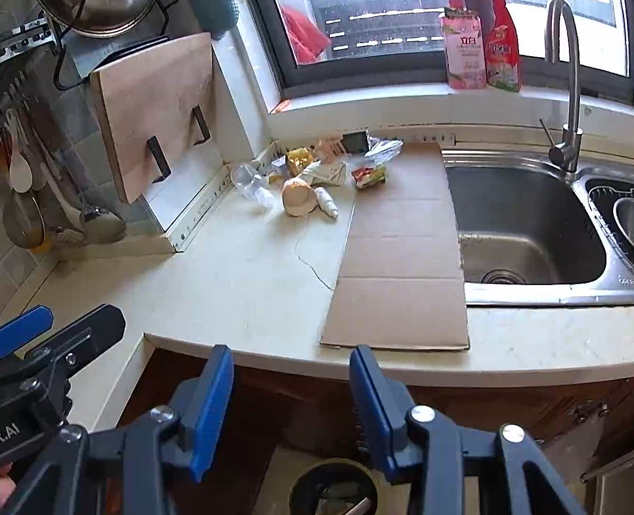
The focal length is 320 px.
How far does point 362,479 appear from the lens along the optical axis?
0.706 meters

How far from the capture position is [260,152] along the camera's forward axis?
71.8 centimetres

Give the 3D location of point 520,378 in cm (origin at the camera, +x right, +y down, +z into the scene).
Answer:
(22.1, 12.5, 27.2)

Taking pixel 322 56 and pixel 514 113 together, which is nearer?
pixel 514 113

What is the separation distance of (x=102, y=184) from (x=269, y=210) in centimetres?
32.8

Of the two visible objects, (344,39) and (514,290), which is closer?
(514,290)

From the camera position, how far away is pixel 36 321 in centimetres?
14.6

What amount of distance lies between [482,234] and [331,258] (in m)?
0.436

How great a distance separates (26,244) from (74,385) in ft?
1.140

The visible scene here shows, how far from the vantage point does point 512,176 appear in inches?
22.35

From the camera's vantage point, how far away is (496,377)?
278 millimetres

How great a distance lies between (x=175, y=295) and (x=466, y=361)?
16.77 inches

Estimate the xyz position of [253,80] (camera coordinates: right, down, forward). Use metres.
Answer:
(-0.143, -0.420, 0.661)

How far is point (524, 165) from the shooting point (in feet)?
1.808

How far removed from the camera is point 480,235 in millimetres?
678

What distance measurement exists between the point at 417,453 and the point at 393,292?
31.4 centimetres

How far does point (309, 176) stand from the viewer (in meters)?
0.589

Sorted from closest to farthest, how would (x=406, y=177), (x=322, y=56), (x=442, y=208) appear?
(x=442, y=208) → (x=406, y=177) → (x=322, y=56)

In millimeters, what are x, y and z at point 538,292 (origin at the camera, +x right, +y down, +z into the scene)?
(275, 40, 324)

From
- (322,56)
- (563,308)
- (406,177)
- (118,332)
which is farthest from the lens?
(322,56)

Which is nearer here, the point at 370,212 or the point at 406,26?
the point at 370,212

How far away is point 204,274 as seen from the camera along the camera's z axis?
19.38 inches

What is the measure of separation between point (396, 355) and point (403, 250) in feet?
0.504
